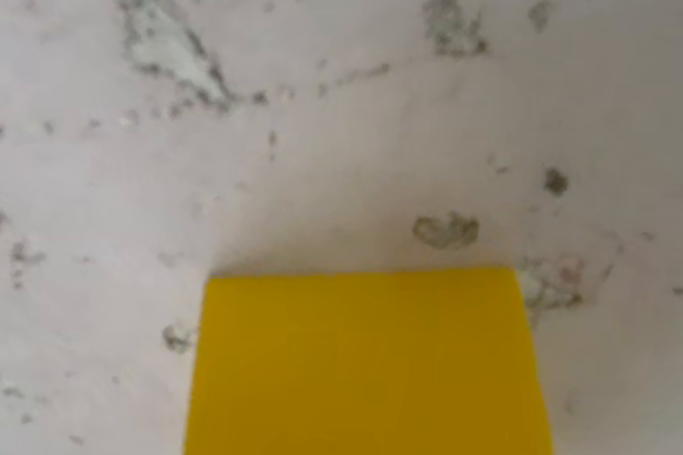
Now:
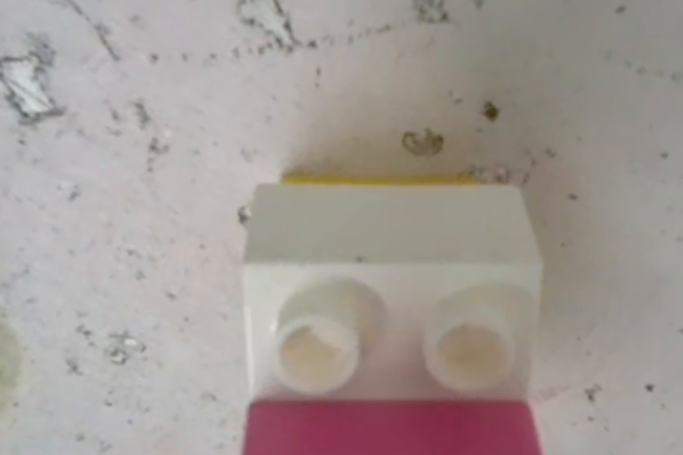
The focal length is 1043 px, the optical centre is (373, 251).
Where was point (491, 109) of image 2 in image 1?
[556, 179]
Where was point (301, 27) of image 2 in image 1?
[237, 72]
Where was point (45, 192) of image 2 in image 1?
out of view
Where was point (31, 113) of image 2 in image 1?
out of view
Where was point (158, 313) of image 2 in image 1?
out of view
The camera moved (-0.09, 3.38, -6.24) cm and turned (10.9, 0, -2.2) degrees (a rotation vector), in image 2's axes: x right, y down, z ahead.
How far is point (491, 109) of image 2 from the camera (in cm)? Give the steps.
Same point in image 1: (556, 179)
Lens distortion: small, but non-square pixels can throw off triangulation
Estimated depth ~ 16.2 cm
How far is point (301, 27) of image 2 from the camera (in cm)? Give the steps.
Same point in image 1: (237, 72)
Lens distortion: small, but non-square pixels can throw off triangulation
Estimated depth ~ 15.6 cm
